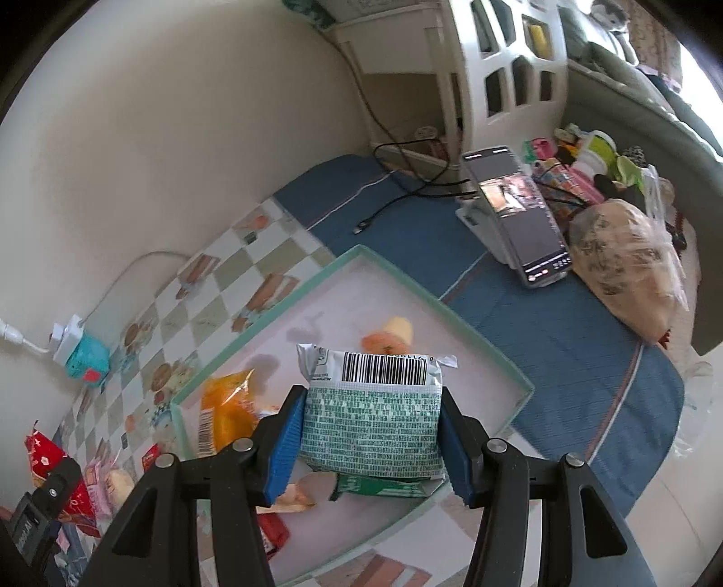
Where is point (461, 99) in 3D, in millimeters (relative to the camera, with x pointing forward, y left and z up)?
(232, -110, 253)

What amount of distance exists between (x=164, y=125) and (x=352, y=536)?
1.900 feet

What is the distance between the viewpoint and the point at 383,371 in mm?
105

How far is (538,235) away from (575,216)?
84 mm

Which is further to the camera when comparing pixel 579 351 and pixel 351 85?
pixel 351 85

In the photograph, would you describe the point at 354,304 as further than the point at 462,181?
No

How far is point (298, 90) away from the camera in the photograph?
1.190 feet

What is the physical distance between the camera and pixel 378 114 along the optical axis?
1.465 ft

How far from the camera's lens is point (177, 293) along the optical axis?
0.40 metres

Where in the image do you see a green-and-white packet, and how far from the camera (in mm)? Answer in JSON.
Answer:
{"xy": [370, 425], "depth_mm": 98}

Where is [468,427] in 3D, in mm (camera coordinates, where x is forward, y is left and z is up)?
(84, -34, -37)

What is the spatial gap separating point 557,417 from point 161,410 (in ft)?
1.50

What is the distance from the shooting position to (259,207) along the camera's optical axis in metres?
0.44

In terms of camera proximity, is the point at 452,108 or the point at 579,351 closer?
the point at 579,351

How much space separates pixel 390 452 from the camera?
0.09 meters

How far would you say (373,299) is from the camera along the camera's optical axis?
0.29 metres

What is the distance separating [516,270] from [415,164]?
281 millimetres

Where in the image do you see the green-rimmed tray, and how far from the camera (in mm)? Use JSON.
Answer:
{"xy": [475, 336], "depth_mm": 218}

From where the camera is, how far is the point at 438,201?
0.35 meters
